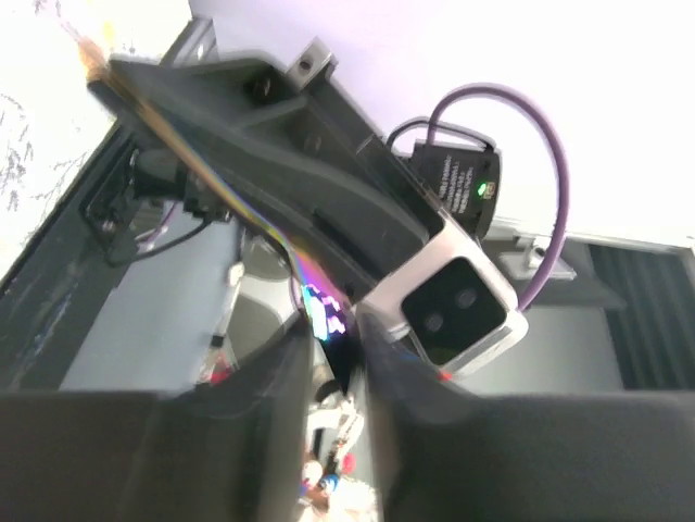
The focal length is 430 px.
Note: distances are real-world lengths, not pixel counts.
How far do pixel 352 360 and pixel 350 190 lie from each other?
63 mm

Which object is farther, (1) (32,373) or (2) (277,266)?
(2) (277,266)

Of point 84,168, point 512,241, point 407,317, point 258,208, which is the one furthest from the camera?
point 512,241

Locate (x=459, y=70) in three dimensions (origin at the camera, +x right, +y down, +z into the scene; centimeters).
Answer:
(18.7, -30.1, 65.5)

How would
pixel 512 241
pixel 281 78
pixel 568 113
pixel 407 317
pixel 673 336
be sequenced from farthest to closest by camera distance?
pixel 673 336, pixel 512 241, pixel 568 113, pixel 407 317, pixel 281 78

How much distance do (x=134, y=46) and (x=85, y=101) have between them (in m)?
0.11

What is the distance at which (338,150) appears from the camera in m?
0.17

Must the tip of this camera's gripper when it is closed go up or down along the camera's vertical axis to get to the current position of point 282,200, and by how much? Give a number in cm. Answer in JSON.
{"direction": "up", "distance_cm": 4.1}

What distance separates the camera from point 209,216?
0.46 meters

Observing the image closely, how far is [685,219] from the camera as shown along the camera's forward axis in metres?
0.88

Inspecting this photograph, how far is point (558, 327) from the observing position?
1511 mm

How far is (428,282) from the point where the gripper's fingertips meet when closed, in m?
0.07

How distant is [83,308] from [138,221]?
128 millimetres

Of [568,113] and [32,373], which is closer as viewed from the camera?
[32,373]

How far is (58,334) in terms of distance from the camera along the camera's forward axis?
0.40m

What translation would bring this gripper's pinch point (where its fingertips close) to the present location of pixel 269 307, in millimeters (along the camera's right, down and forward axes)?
(-166, 84, 884)

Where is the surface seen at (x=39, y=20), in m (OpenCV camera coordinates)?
(-0.235, -0.192, 0.330)

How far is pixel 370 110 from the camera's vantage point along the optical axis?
0.74 metres

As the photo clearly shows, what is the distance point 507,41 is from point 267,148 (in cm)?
61.2

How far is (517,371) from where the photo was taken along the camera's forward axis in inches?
55.53

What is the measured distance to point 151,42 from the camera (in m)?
0.49

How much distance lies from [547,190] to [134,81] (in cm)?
86.8

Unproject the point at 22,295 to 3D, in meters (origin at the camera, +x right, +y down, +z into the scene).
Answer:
(-0.263, 0.025, 0.350)

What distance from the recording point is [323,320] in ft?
0.41

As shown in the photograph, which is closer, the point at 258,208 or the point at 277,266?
the point at 258,208

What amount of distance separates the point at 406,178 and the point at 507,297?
0.07 m

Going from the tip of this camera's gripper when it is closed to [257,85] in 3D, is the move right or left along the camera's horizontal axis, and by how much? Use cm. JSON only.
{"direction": "left", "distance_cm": 3.1}
